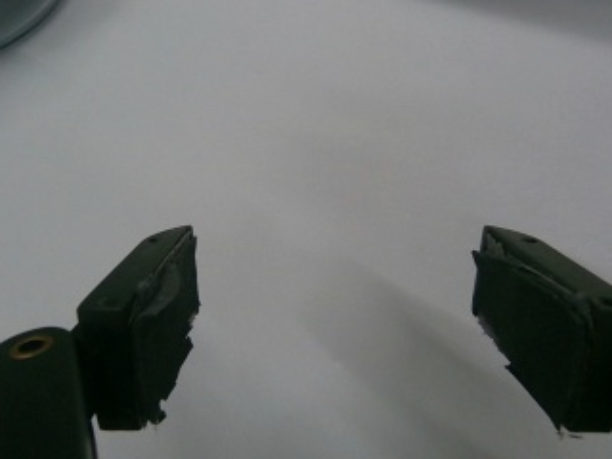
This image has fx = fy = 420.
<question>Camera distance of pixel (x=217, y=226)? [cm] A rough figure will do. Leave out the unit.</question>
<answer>16</answer>
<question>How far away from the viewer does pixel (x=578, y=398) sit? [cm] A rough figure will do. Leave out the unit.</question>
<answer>7</answer>
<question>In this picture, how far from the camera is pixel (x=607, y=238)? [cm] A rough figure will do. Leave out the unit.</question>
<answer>13</answer>
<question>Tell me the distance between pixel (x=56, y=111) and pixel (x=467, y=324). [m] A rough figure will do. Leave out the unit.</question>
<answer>0.21</answer>
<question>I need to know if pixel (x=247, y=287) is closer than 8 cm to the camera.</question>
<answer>No.</answer>
